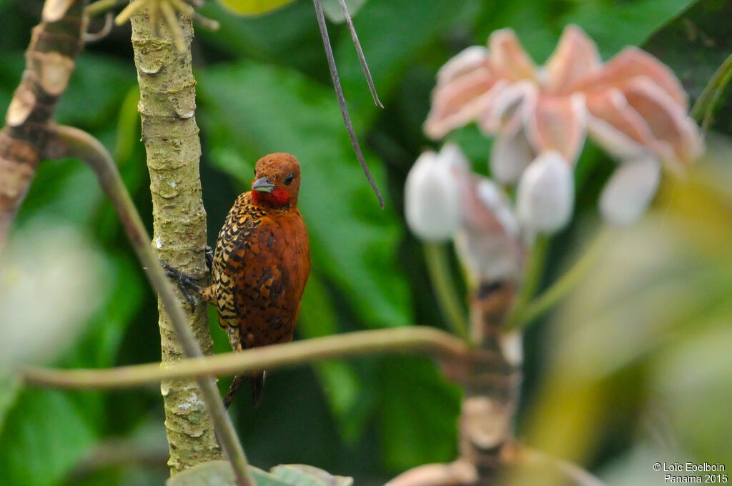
the surface at (x=557, y=159) distance to camera	416 mm
further back: the cinnamon woodpecker or the surface at (x=610, y=286)	the cinnamon woodpecker
depth to the surface at (x=655, y=387)	367 mm
the surface at (x=460, y=114) depth	431 mm
the surface at (x=460, y=114)–the cinnamon woodpecker at pixel (x=260, y=265) distance	430 mm
